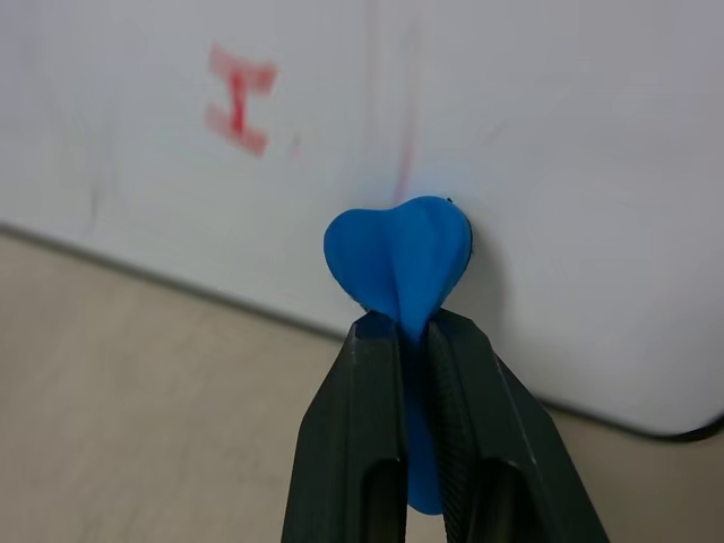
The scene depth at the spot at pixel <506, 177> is 3.7 inches.
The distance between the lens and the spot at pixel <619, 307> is 4.0 inches.
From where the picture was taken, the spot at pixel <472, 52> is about 3.2 inches away.
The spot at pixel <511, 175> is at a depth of 3.7 inches.
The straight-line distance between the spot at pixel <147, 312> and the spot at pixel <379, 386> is 4.7 inches.
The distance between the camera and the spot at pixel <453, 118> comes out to 3.6 inches.
